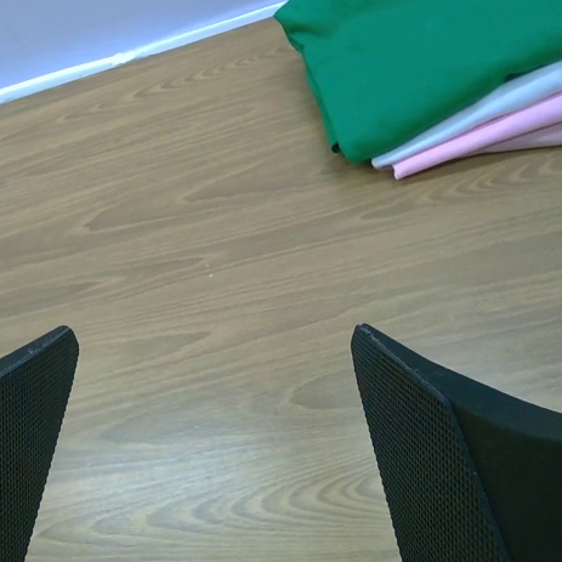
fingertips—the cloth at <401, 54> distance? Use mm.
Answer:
Estimated at 334mm.
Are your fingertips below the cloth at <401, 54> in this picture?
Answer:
Yes.
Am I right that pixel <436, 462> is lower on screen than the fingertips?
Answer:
Yes.
